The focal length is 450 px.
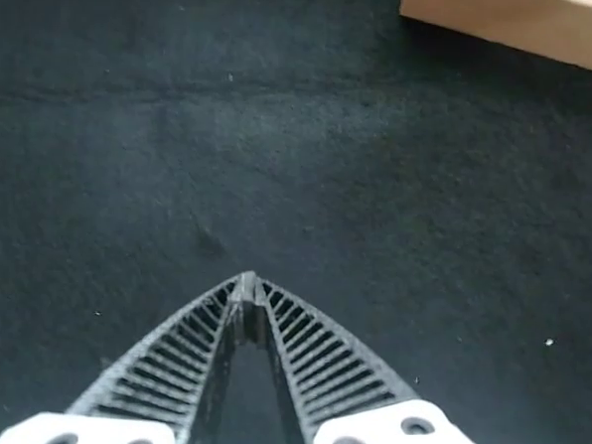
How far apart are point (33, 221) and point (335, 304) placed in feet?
0.529

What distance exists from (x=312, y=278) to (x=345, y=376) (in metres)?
0.125

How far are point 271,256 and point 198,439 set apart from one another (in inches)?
5.46

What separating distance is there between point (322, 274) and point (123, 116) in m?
0.141

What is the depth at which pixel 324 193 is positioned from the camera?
9.00 inches

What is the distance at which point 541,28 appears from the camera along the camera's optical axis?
0.221m

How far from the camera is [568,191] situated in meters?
0.222

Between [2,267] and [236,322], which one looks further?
[2,267]

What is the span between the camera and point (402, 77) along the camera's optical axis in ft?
0.808

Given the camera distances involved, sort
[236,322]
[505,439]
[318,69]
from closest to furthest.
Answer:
[236,322] < [505,439] < [318,69]

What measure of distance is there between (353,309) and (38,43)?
241mm

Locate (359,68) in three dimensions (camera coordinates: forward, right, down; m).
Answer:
(0.250, 0.035, -0.085)

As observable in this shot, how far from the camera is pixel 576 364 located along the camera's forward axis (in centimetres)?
19.8

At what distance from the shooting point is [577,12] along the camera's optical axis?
0.201 metres

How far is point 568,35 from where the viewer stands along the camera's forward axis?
217mm

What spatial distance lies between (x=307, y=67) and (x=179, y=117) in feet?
0.250

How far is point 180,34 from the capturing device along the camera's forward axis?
26.5 cm

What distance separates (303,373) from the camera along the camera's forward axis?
0.092 m

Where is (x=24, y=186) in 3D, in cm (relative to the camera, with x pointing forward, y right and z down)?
(24.1, -14.5, -1.9)

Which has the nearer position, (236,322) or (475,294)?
(236,322)

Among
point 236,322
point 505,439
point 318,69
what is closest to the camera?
point 236,322

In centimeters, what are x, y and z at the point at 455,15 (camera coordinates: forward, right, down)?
(23.7, 8.3, -10.7)
